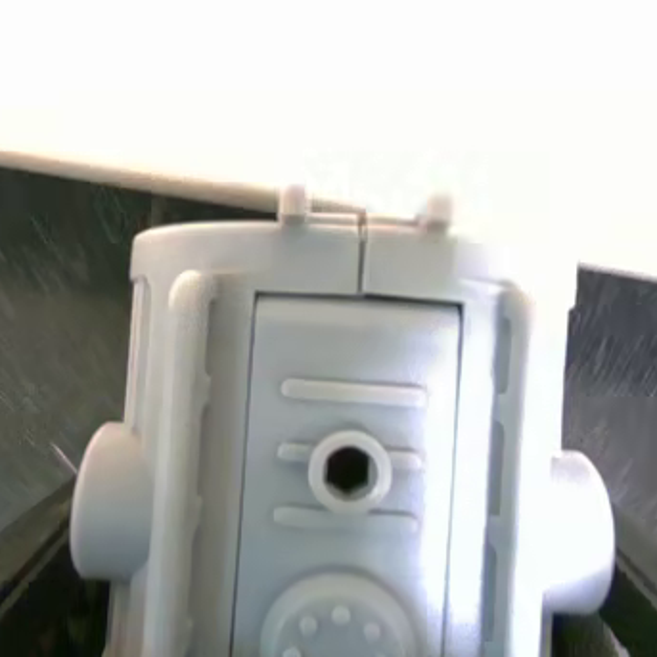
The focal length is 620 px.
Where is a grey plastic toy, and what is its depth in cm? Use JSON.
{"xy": [339, 506], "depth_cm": 6.3}
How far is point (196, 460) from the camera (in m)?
0.065
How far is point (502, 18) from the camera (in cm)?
13.3
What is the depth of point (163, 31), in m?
0.132
